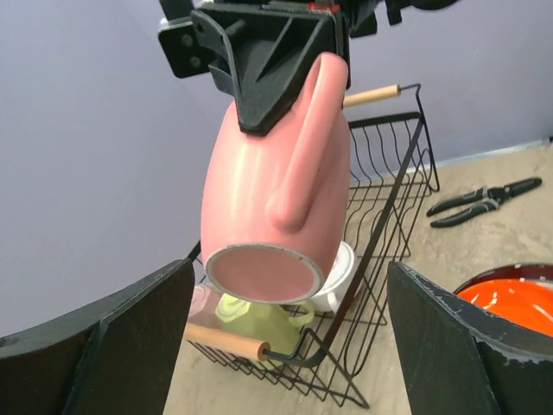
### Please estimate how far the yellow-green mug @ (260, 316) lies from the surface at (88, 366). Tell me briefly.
About 40.4 cm apart.

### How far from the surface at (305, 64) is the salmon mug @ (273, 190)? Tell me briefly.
Around 7.8 cm, point to point.

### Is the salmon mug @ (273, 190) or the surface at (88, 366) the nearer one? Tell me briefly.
Should be the surface at (88, 366).

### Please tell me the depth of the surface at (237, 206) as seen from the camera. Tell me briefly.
That's 17.3 cm.

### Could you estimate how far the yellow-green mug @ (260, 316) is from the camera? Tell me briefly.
47.2 cm or so.

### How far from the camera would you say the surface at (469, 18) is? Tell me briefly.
Roughly 56.0 cm.

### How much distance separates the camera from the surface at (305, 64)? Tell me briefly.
About 20.1 cm from the camera.

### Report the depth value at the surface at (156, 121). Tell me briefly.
The depth is 78.6 cm.

